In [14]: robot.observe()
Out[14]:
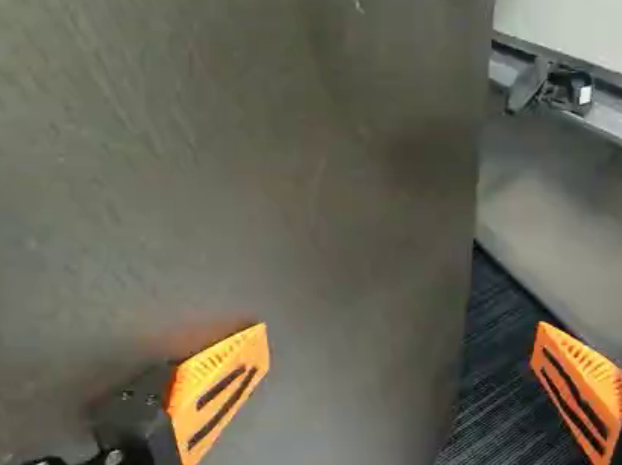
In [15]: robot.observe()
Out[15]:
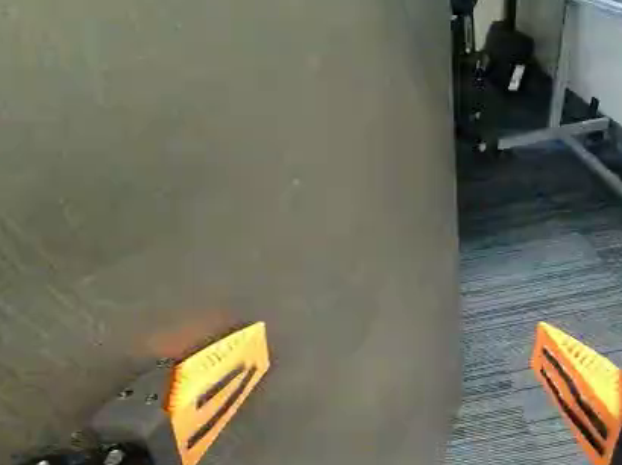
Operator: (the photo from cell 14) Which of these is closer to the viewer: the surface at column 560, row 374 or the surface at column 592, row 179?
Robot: The surface at column 560, row 374
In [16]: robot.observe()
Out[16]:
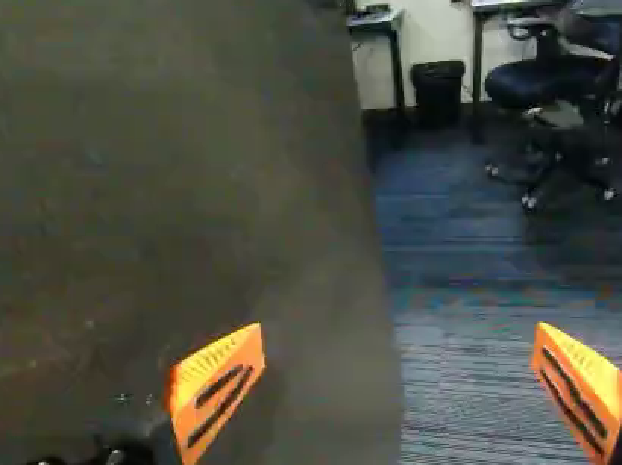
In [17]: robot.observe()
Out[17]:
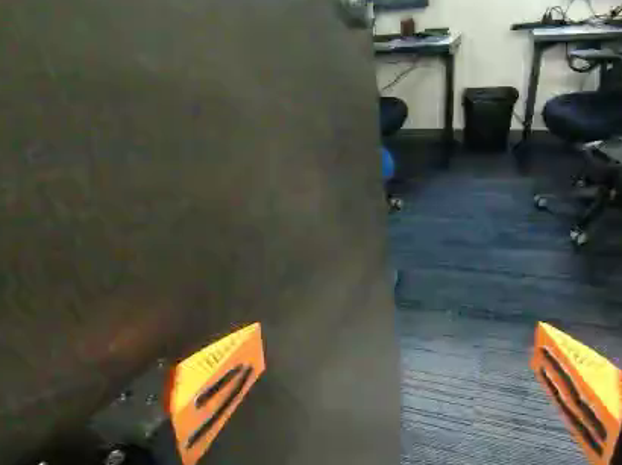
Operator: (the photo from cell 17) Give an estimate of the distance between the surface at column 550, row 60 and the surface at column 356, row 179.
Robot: 2556 mm
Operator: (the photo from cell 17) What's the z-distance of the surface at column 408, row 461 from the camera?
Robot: 873 mm
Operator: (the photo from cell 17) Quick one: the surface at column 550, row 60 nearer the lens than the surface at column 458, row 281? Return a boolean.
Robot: False
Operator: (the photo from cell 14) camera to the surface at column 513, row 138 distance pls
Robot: 955 mm
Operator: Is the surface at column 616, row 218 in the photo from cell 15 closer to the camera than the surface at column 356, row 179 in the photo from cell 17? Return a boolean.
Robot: False
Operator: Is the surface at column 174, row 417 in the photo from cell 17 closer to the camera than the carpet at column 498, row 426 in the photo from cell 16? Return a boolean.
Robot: True
